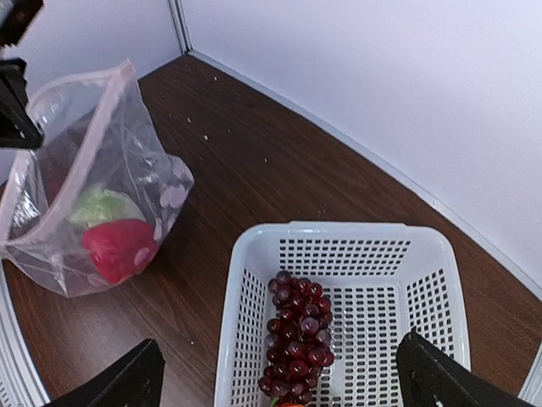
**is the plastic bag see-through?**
yes, mostly see-through

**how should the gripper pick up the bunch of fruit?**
Close gently around the middle of the bunch and lift slowly so nothing gets crushed or pulled off.

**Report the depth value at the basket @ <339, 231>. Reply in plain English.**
Maybe 32.0 centimeters.

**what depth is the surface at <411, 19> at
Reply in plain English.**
Somewhere near 31.1 centimeters.

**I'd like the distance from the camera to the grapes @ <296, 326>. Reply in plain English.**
Maybe 32.6 centimeters.

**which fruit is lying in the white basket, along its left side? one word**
grapes

